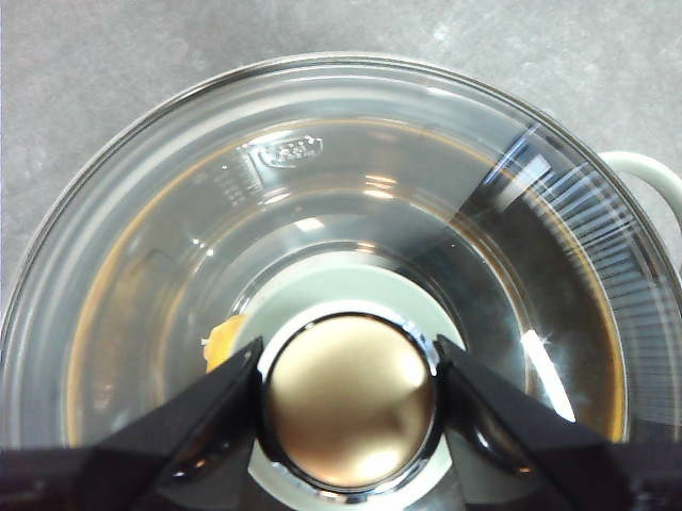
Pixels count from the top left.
Is pixel (435, 32) less than 60 centimetres away from where the picture was taken? Answer yes or no. Answer: yes
Is pixel (217, 294) less than 26 centimetres away from where the picture was taken? Answer yes or no. Answer: yes
Is pixel (387, 154) less than 10 centimetres away from where the picture was taken? Answer yes or no. Answer: no
Is pixel (584, 136) less than 19 centimetres away from where the picture was taken? Answer yes or no. Answer: no
